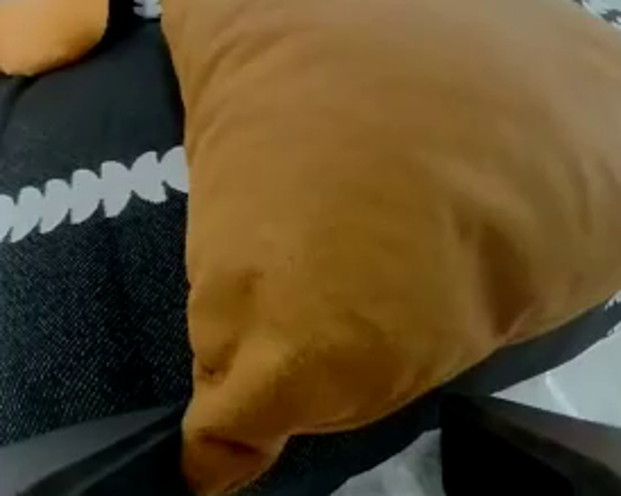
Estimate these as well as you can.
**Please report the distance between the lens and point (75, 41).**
about 29.3 cm

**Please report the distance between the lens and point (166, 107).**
about 24.1 cm

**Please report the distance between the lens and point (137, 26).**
about 39.3 cm

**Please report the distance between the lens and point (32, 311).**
about 13.4 cm

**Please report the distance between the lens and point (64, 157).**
about 19.8 cm

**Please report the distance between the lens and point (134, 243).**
about 16.1 cm

